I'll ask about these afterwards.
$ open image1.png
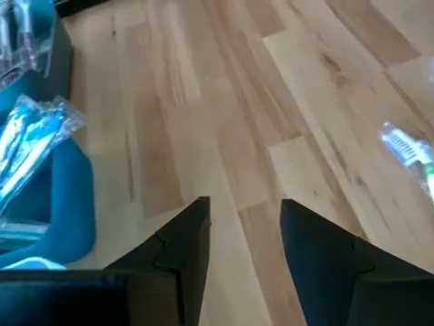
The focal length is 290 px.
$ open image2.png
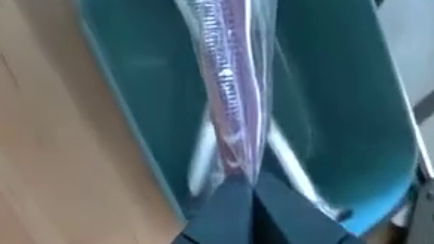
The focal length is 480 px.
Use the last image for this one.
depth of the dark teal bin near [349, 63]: 29.7cm
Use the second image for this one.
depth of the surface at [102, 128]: 27.5cm
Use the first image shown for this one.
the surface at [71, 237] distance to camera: 23.4cm
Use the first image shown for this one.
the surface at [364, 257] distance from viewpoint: 6.3cm
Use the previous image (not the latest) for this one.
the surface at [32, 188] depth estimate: 25.9cm
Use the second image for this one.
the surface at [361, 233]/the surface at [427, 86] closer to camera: The surface at [361, 233]
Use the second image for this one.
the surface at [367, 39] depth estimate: 28.0cm
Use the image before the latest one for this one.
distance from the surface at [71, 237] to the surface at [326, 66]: 29.6cm
